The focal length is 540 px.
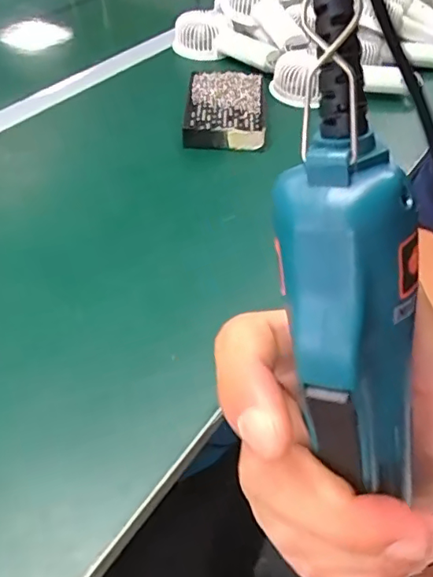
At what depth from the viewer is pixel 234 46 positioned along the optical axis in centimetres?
71.5

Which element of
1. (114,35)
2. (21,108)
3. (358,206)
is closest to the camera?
(358,206)

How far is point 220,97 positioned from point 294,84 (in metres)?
0.09

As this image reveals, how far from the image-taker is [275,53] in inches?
26.20

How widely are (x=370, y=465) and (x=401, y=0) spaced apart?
0.73m

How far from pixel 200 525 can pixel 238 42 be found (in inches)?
23.48

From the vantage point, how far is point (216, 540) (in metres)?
0.51

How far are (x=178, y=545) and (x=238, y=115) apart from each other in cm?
44.3

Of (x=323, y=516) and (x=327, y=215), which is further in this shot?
(x=323, y=516)

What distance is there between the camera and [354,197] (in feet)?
0.40

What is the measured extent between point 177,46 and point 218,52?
5.8cm

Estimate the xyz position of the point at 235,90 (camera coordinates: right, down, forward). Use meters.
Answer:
(0.023, -0.235, 0.626)

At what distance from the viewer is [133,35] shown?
1256 millimetres

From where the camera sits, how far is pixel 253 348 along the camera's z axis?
0.501 ft

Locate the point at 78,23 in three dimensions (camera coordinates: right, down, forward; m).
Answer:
(-0.243, -0.467, 0.934)

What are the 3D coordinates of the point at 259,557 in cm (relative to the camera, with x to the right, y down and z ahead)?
(3.9, 23.8, 48.6)

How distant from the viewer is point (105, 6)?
102.9 centimetres

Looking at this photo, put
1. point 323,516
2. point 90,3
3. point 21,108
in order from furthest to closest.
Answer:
1. point 90,3
2. point 21,108
3. point 323,516

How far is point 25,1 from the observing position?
1020 millimetres

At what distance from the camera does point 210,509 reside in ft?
1.69

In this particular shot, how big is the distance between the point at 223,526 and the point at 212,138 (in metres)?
0.39

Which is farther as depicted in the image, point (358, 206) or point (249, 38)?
point (249, 38)

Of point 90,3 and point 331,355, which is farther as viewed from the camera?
point 90,3
